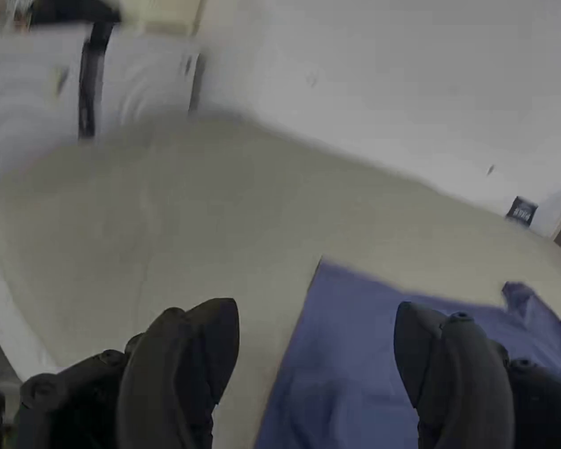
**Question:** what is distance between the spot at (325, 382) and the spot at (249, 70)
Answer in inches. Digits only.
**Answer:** 51.5

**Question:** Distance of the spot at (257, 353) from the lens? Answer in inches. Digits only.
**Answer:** 11.3

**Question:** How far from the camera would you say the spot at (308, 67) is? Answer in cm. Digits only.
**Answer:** 101.9

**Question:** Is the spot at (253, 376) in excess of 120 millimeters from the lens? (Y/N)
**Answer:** Y

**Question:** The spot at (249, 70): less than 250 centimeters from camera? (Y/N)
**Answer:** Y

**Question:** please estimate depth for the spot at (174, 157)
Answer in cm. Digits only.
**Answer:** 63.6

